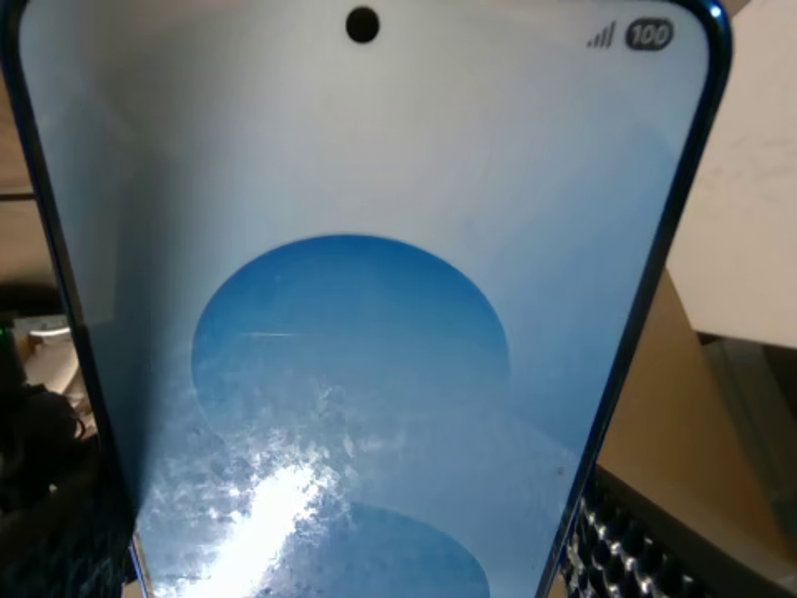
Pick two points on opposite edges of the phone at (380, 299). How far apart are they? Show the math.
Actual span ≈ 7.5 cm
Opposite edges: (65, 299), (650, 299)
Apparent span = 650 - 65 = 585 px
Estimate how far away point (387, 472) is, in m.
0.081
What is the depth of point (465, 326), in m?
0.070
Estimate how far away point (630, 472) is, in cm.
88.6
